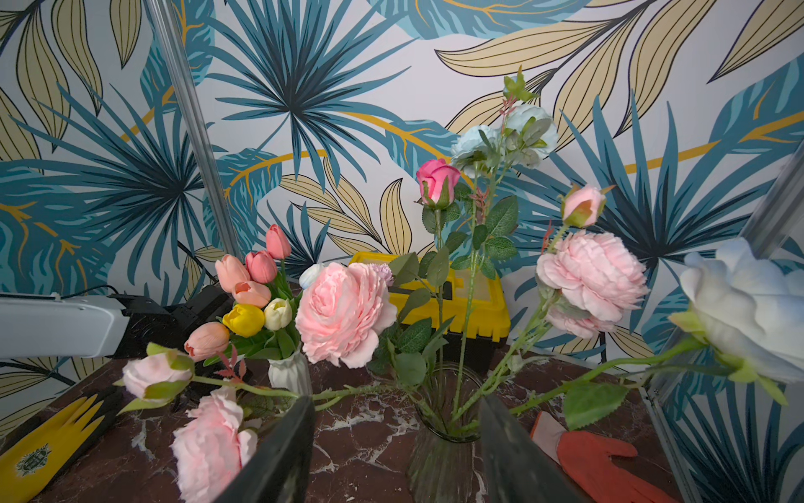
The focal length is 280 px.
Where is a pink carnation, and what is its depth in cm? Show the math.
Position in the image: (347, 309)
Endpoints: (298, 308), (394, 320)
Size in the image = sqrt((394 - 298)^2 + (320 - 308)^2) = 97 px
True size ≈ 7.3 cm
Distance from the camera = focal length * true size / size in the image = 280 * 7.3 / 97 = 21.1 cm
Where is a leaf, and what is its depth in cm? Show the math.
Position in the image: (593, 400)
Endpoints: (563, 411), (627, 388)
Size in the image = sqrt((627 - 563)^2 + (411 - 388)^2) = 68 px
True size ≈ 4.9 cm
Distance from the camera = focal length * true size / size in the image = 280 * 4.9 / 68 = 20.2 cm
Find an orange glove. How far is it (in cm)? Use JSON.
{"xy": [587, 451], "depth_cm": 49.8}
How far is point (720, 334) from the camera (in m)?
0.161
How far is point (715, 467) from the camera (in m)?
0.486
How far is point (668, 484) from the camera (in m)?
0.472
